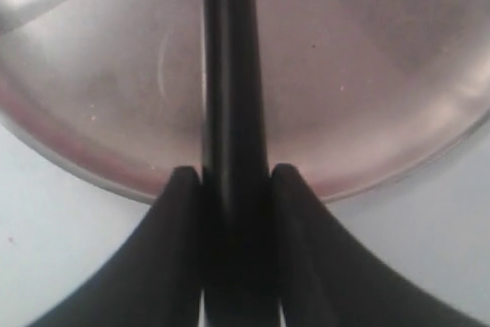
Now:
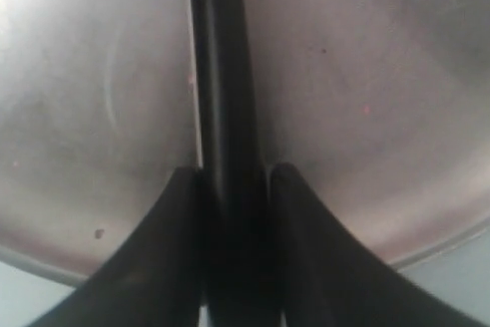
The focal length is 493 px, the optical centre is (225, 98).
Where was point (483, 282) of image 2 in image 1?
[428, 229]
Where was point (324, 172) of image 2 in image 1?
[316, 141]
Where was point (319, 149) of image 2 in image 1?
[313, 126]
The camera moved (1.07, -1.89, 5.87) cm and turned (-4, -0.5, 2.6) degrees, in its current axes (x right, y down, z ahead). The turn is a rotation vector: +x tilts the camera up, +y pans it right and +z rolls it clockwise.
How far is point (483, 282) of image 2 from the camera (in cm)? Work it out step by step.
Same point in image 1: (428, 229)
Lens distortion: small
With the camera's turn undone = (428, 229) rotated by (4, 0.5, -2.6) degrees = (435, 184)
Shift in y = 184 - 282 = -98 px
Pixels from centre = 184 - 98 = 86 px
Depth = (focal length × move down - pixels from centre × move ahead) / shift = (493 × (-1.89) - 86 × 5.87) / (-98) = (-931.77 - 504.82) / (-98) = -1436.59 / (-98) = 14.7 cm
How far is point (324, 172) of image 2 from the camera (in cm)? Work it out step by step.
Same point in image 1: (316, 141)
Lens distortion: small
With the camera's turn undone = (316, 141) rotated by (4, 0.5, -2.6) degrees = (321, 102)
Shift in y = 102 - 172 = -70 px
Pixels from centre = 102 - 98 = 4 px
Depth = (focal length × move down - pixels from centre × move ahead) / shift = (493 × (-1.89) - 4 × 5.87) / (-70) = (-931.77 - 23.48) / (-70) = -955.25 / (-70) = 13.6 cm
